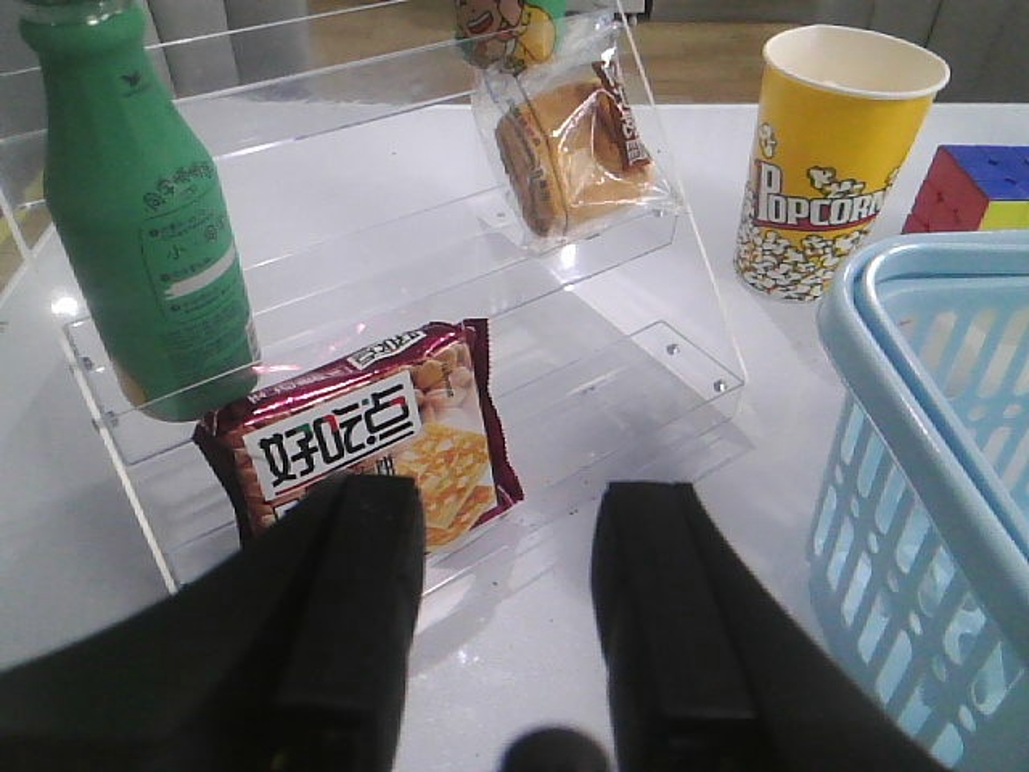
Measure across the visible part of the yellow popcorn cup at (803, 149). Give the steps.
Actual size ≈ 10.1 cm
Edges: (756, 125), (886, 193)
Size in the image = √((886 - 756)² + (193 - 125)²) = 147 px
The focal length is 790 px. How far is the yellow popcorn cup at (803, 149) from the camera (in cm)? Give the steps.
Distance from the camera = focal length · actual size / size in the image = 790 · 10.1 / 147 = 54.3 cm
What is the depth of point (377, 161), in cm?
78.5
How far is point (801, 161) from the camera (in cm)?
54.6
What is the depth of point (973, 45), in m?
1.442
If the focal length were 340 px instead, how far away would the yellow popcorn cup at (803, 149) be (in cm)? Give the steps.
Distance from the camera = focal length · actual size / size in the image = 340 · 10.1 / 147 = 23.4 cm
